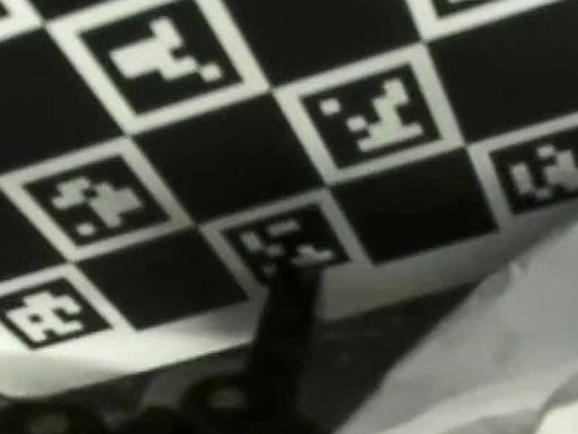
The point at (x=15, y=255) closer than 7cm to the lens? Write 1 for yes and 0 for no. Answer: 0
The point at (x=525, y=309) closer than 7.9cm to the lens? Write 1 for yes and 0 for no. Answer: 0
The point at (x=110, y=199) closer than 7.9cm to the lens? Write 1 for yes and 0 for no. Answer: 0
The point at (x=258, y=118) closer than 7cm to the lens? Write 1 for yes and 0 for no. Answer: 0
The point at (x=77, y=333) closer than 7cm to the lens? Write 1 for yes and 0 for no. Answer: 0
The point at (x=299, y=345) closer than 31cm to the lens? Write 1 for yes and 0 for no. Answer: 1
